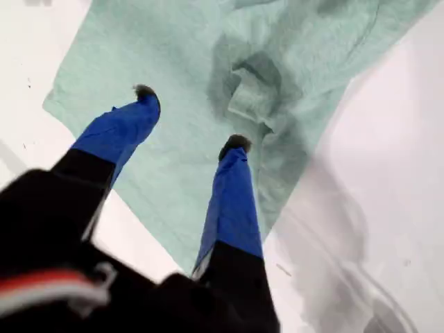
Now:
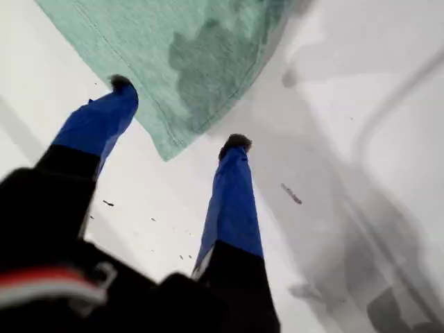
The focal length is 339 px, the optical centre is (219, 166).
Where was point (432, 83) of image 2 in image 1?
[346, 184]
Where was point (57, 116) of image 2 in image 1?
[123, 221]
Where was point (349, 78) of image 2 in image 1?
[303, 184]
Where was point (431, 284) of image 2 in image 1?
[382, 305]
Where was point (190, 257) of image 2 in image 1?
hidden
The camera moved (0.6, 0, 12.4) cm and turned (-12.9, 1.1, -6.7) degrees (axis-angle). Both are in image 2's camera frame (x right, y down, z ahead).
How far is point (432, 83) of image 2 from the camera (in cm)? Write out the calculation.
Same point in image 1: (346, 184)
Lens distortion: small
Corrected for the turn = (346, 184) rotated by (12.9, -1.1, 6.7) degrees = (341, 122)
Shift in x = 341 - 432 = -91 px
Pixels from centre = 341 - 219 = 122 px
Depth = (focal length * move right - pixels from centre * move ahead) / shift = (339 * 0.6 - 122 * 12.4) / (-91) = (203.4 - 1512.8) / (-91) = -1309.4 / (-91) = 14.4 cm
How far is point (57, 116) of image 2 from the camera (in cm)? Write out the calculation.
Same point in image 1: (123, 221)
Lens distortion: small
Corrected for the turn = (123, 221) rotated by (12.9, -1.1, 6.7) degrees = (115, 133)
Shift in x = 115 - 57 = 58 px
Pixels from centre = 115 - 219 = -104 px
Depth = (focal length * move right - pixels from centre * move ahead) / shift = (339 * 0.6 - (-104) * 12.4) / 58 = (203.4 - (-1289.6)) / 58 = 1493 / 58 = 25.7 cm
